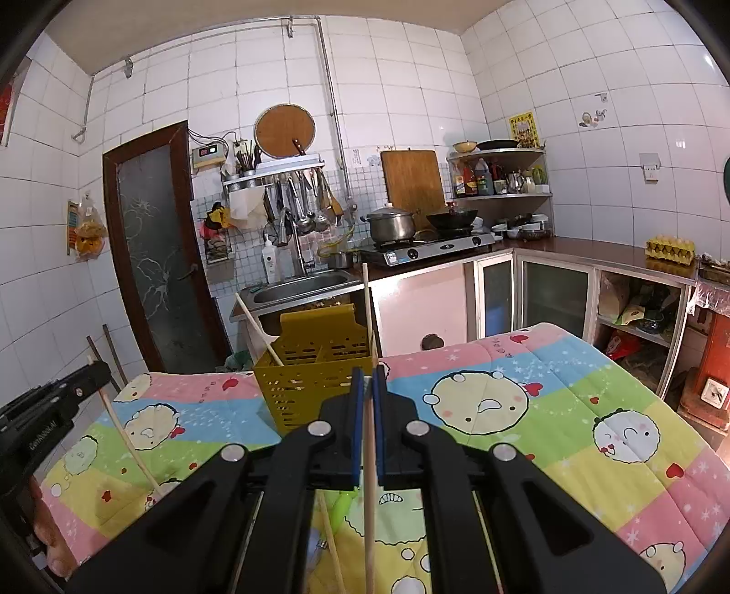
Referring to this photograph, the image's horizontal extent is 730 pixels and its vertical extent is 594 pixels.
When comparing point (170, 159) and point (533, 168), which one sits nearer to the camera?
point (170, 159)

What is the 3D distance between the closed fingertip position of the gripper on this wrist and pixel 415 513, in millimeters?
209

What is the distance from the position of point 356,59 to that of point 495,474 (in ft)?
7.343

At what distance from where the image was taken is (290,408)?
342 mm

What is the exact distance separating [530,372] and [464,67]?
2626 mm

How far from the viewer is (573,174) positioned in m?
1.380

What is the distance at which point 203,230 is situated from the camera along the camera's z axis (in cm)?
139.4

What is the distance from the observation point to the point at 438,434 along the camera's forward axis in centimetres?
7.6

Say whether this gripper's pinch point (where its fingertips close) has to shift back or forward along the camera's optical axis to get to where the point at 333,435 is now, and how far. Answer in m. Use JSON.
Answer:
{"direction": "back", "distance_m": 0.051}

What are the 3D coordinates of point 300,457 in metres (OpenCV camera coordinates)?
(-0.018, 0.043, 0.066)

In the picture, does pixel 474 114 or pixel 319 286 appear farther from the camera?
pixel 474 114

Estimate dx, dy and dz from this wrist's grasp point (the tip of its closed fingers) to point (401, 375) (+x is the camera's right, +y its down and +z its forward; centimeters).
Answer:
(5.8, 9.2, 33.5)

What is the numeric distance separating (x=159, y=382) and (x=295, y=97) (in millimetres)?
1720

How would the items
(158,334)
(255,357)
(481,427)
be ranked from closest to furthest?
1. (481,427)
2. (255,357)
3. (158,334)

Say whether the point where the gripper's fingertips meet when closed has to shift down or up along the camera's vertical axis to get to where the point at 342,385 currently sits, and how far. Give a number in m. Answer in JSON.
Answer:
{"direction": "down", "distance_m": 0.066}

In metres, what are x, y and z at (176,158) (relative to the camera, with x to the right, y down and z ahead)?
(-1.141, -0.848, 1.250)

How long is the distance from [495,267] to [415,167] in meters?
0.877

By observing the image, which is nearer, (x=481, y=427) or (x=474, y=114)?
(x=481, y=427)

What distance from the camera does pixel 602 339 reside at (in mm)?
1113

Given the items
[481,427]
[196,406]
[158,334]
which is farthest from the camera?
[158,334]

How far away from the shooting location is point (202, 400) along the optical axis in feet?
1.528

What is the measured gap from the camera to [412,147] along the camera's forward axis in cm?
175.0

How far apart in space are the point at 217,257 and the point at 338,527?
55.86 inches

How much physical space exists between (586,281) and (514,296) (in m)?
0.528

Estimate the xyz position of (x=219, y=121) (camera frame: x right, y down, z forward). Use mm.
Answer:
(-891, -1083, 1283)

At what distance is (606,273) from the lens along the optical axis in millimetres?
968

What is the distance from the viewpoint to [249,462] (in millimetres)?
66
